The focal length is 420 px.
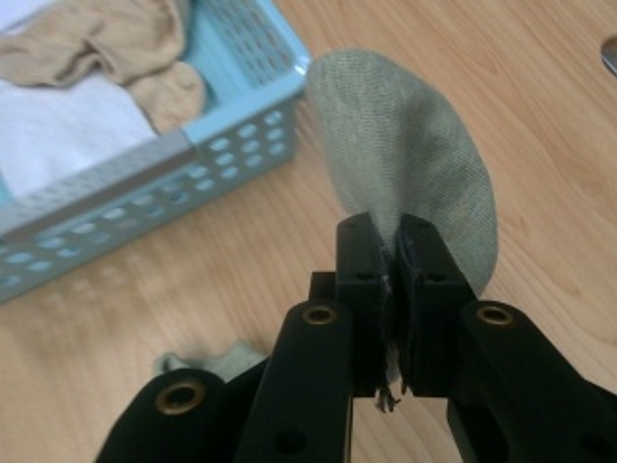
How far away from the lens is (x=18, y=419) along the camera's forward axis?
214 millimetres

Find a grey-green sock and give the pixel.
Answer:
(415, 164)

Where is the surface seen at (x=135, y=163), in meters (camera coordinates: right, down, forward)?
(-0.068, -0.027, 0.171)

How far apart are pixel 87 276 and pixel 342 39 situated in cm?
22.7

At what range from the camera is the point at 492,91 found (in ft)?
0.935

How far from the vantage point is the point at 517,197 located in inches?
10.08

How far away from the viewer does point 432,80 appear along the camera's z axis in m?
0.288

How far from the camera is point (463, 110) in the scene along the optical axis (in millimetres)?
279

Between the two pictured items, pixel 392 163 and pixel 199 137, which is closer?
pixel 392 163

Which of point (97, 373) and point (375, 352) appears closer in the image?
point (375, 352)

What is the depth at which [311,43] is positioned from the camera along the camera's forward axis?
11.77 inches

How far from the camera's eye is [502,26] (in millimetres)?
307

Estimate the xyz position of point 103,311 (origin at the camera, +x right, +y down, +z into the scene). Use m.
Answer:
(-0.109, 0.043, 0.232)

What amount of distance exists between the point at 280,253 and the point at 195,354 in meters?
0.070

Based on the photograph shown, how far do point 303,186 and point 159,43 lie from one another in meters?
0.138

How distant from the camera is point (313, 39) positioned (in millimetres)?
300

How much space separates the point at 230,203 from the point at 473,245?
156 mm

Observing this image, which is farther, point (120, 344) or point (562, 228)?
point (562, 228)
